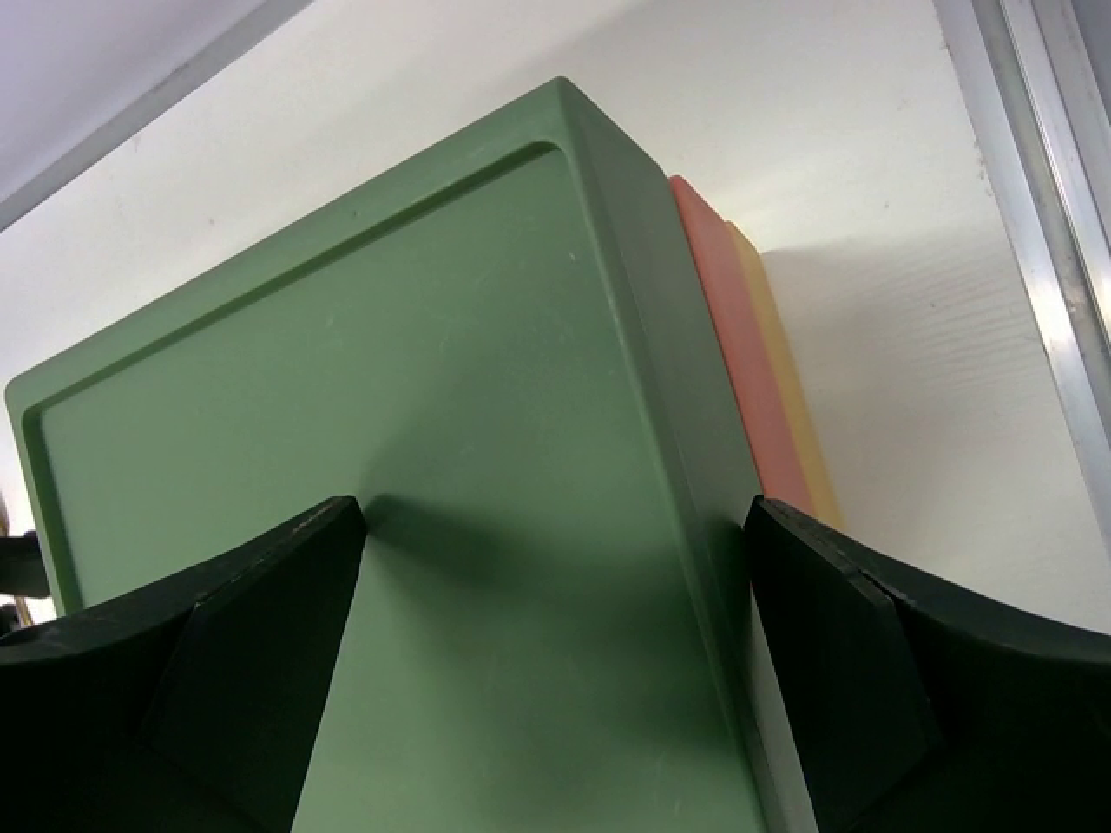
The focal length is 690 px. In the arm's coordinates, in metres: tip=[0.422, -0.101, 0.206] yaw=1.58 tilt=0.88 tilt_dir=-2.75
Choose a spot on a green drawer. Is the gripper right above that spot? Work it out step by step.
Green drawer: at (473, 347)
Where the gripper would land: (549, 509)
Error right in the picture: about -0.009 m
Error up in the picture: about 0.034 m
Picture right, in the arm's axes = (cos(yaw), sin(yaw)) = (cos(1.58), sin(1.58)) = (-0.009, 1.000)
Picture up, in the arm's axes = (-sin(yaw), cos(yaw)) = (-1.000, -0.009)
Move = error right * picture right + error up * picture up = -0.009 * (-0.009, 1.000) + 0.034 * (-1.000, -0.009) = (-0.034, -0.009) m
Goal = tip + move = (0.422, -0.101) + (-0.034, -0.009) = (0.388, -0.110) m
Distance to move = sqrt((-0.034)^2 + (-0.009)^2) = 0.035 m
Lined up (within 0.02 m)? 0.035 >= 0.02, so no
